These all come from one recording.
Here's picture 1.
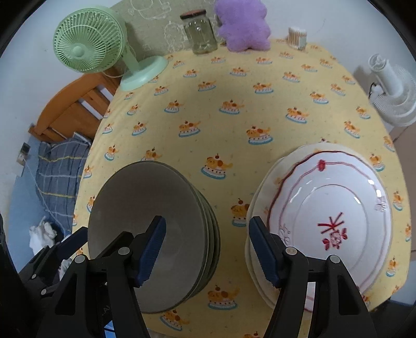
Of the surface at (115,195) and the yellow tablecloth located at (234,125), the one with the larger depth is the yellow tablecloth located at (234,125).
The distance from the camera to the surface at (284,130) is 22.2 cm.
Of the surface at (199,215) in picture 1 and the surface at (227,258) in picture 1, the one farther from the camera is the surface at (227,258) in picture 1.
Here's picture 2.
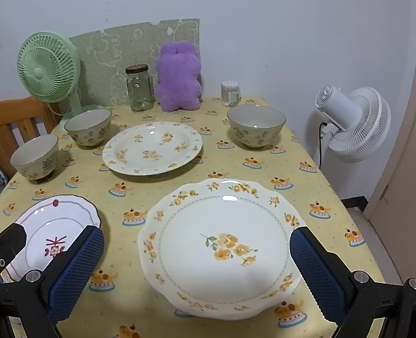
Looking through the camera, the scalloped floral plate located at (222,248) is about 26.4 cm away.
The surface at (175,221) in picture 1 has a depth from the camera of 11.1 cm.
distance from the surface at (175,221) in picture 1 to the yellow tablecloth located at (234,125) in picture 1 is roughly 19.1 cm
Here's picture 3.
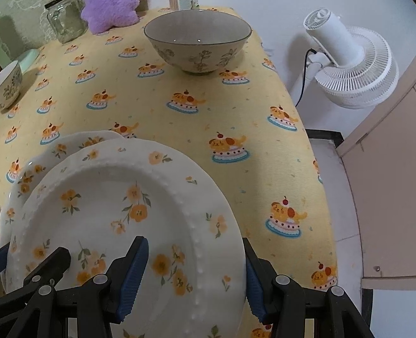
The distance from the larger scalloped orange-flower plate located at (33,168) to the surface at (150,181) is 14.1 cm.
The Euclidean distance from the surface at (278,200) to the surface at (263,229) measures 3.3 cm.
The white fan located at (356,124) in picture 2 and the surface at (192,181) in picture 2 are 61.9 cm apart.
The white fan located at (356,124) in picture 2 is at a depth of 64.1 cm.
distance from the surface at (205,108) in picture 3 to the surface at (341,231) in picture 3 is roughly 108.5 cm
